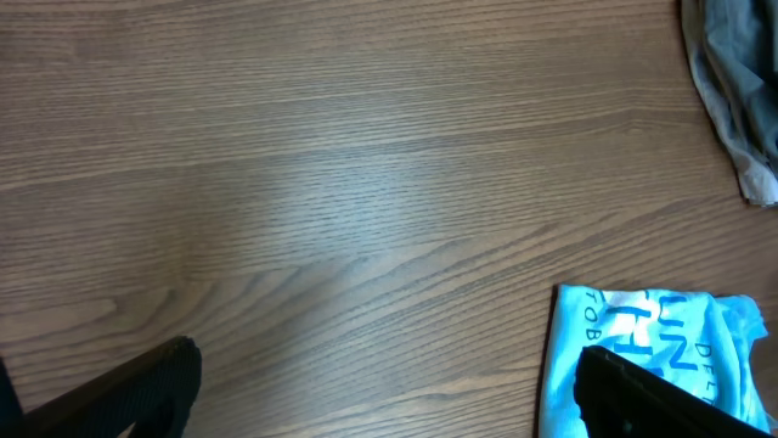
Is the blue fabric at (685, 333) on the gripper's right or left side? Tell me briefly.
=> The answer is right.
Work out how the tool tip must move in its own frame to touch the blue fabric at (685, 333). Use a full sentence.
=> It's 27.6 cm to the right, 18.4 cm down and 21.1 cm forward.
